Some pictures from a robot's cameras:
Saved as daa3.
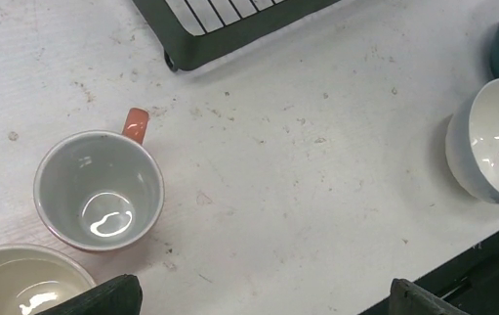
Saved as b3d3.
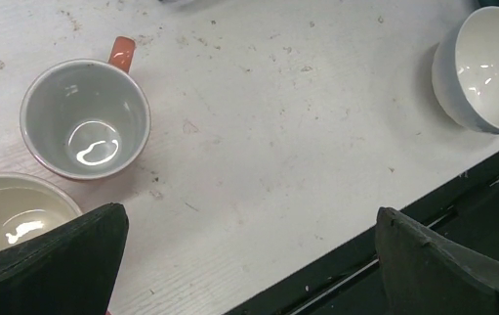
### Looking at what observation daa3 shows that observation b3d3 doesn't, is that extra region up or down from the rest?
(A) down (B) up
B

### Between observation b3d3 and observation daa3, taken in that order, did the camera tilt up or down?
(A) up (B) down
A

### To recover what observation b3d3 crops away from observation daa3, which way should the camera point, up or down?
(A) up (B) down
A

